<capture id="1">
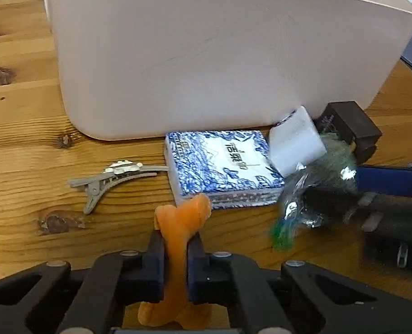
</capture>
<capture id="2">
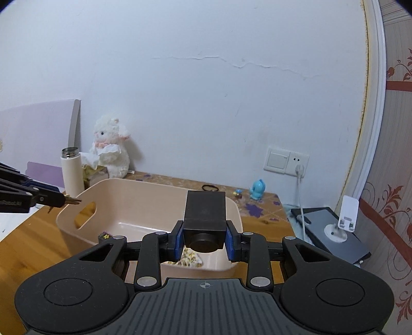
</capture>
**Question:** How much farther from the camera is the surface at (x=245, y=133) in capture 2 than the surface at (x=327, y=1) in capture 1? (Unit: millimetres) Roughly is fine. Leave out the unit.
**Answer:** 485

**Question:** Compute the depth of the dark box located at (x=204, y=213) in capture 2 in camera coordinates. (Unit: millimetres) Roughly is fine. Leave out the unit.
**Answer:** 132

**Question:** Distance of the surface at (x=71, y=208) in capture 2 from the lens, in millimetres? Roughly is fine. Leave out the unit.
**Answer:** 278

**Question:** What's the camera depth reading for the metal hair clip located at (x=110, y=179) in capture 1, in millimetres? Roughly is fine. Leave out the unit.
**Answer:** 191

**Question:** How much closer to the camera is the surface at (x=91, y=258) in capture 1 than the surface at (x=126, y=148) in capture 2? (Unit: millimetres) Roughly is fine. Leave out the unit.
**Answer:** 550

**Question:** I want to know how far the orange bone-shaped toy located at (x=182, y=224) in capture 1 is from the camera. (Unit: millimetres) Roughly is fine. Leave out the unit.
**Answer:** 133

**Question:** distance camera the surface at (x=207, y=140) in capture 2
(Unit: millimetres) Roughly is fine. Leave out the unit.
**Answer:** 668

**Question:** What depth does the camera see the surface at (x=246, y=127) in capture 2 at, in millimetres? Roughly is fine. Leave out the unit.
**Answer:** 637

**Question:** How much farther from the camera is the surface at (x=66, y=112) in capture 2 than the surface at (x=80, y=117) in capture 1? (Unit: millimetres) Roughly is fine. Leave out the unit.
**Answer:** 423

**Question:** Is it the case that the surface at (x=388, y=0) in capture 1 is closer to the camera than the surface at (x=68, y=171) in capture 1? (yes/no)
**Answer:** no

